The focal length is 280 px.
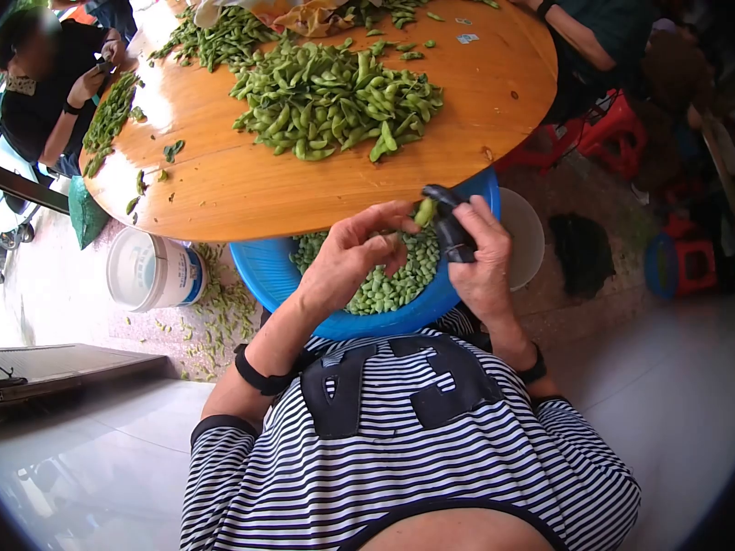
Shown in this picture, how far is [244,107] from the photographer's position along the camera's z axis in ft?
1.115

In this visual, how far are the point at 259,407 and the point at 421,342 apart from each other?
0.669 feet

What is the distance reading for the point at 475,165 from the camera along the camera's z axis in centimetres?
32.9

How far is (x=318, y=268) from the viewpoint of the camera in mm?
269

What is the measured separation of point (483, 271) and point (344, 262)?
0.130 meters

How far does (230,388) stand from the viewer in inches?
11.47

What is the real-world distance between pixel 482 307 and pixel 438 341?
69 mm

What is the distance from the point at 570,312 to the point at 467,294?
1.159 metres

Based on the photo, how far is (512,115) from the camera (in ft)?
1.103

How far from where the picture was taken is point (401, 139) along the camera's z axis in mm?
323

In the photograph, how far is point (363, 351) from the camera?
299 millimetres

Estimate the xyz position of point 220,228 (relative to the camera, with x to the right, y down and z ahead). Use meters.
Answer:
(-0.189, -0.059, 0.325)

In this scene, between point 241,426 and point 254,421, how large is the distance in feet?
0.072

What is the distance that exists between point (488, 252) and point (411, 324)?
0.150m

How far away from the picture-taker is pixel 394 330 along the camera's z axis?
0.350m

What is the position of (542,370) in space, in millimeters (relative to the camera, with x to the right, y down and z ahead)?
(224, 124, 295)

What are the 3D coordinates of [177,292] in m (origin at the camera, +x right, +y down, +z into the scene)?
(-0.668, 0.071, 0.832)

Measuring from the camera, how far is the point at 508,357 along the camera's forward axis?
285mm
